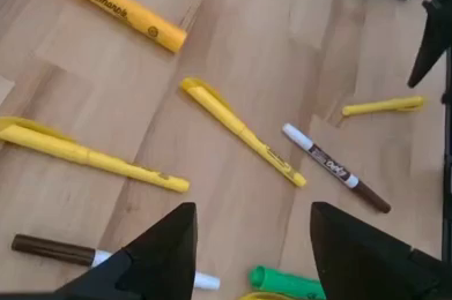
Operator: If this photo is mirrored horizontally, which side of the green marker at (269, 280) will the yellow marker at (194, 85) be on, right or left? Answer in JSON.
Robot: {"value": "right"}
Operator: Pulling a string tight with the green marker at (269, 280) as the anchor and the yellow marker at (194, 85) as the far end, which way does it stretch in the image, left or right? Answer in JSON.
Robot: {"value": "left"}
